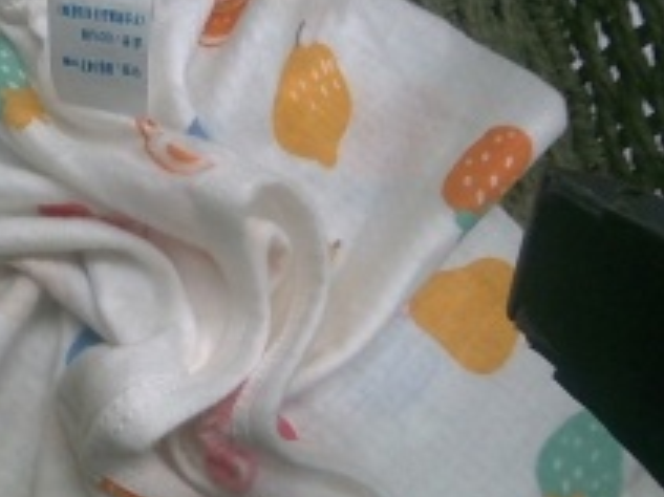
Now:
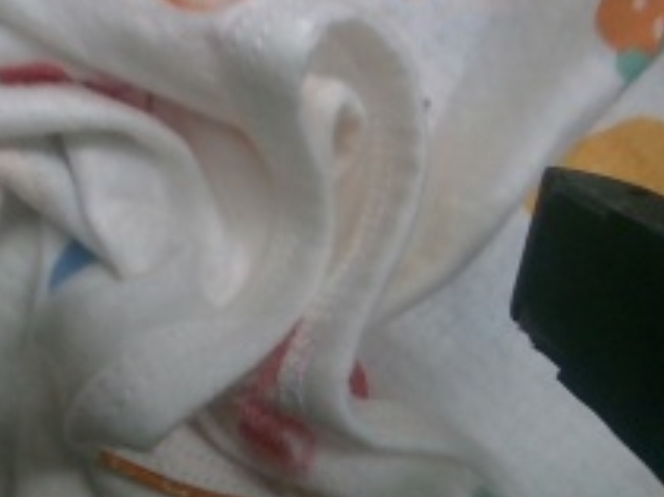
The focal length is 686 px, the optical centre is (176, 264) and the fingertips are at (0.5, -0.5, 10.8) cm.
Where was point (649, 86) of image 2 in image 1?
[493, 236]
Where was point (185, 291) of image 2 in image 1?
[168, 355]
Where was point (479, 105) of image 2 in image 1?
[373, 243]
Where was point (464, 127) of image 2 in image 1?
[362, 258]
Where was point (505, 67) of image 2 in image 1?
[388, 219]
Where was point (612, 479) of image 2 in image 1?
out of view
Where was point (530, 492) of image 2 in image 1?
out of view
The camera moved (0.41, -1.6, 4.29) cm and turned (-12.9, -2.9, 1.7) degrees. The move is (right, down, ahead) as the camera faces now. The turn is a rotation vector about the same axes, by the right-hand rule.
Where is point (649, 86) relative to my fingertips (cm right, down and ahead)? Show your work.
In image 1: (493, 236)
Lens distortion: small
Without the rotation = (493, 236) rotated by (12.9, 2.9, -1.7) degrees = (546, 64)
Shift in x = 546 - 649 = -103 px
Pixels from centre = 546 - 176 = 370 px
Depth = (focal length × move right - pixels from centre × move ahead) / shift = (686 × 0.41 - 370 × 4.29) / (-103) = (281.26 - 1587.3) / (-103) = -1306.04 / (-103) = 12.7 cm
Right of the camera = (x - centre x) × depth / focal length = (649 - 176) × 12.7 / 686 = 8.8 cm
Down from the camera = (y - centre y) × depth / focal length = (86 - 264) × 12.7 / 686 = -3.3 cm
From the fingertips = (right, down, depth) - fingertips = (8.8, -3.3, 12.7) - (0.5, -0.5, 10.8) = (8.3, -2.8, 1.9) cm
Between the fingers? no
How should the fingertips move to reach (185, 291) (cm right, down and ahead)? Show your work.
In image 1: (168, 355)
Lens distortion: small
Without the rotation = (168, 355) rotated by (12.9, 2.9, -1.7) degrees = (203, 200)
Shift in y = 200 - 291 = -91 px
Pixels from centre = 200 - 264 = -64 px
Depth = (focal length × move down - pixels from centre × move ahead) / shift = (686 × (-1.6) - (-64) × 4.29) / (-91) = (-1097.6 - (-274.56)) / (-91) = -823.04 / (-91) = 9.0 cm
Right of the camera = (x - centre x) × depth / focal length = (185 - 176) × 9.0 / 686 = 0.1 cm
Down from the camera = (y - centre y) × depth / focal length = (291 - 264) × 9.0 / 686 = 0.4 cm
From the fingertips = (right, down, depth) - fingertips = (0.1, 0.4, 9.0) - (0.5, -0.5, 10.8) = (-0.4, 0.9, -1.8) cm
Between the fingers? yes
